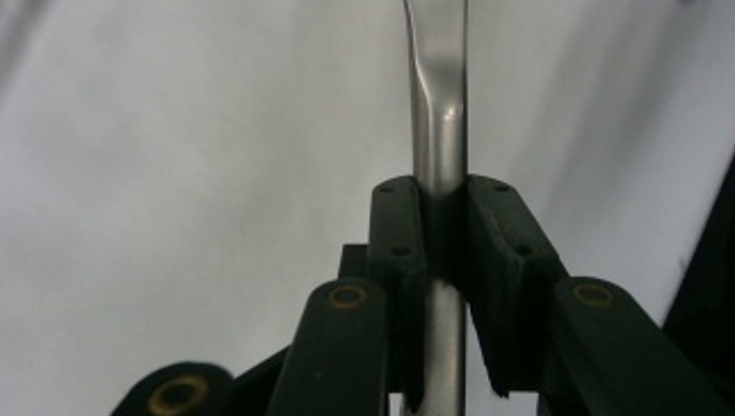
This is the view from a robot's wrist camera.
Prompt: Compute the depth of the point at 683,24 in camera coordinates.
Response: 6.5 inches.

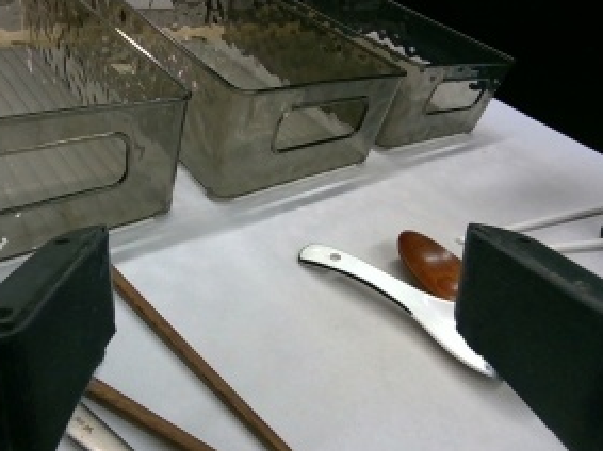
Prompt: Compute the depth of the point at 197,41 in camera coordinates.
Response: 19.1 inches.

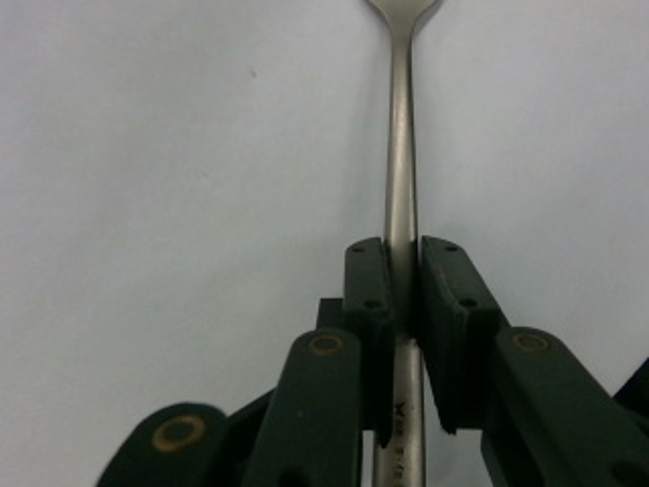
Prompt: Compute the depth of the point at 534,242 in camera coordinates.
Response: 4.6 inches.

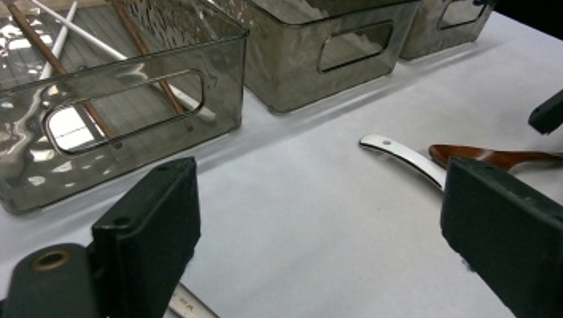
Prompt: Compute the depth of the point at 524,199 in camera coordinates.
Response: 2.8 inches.

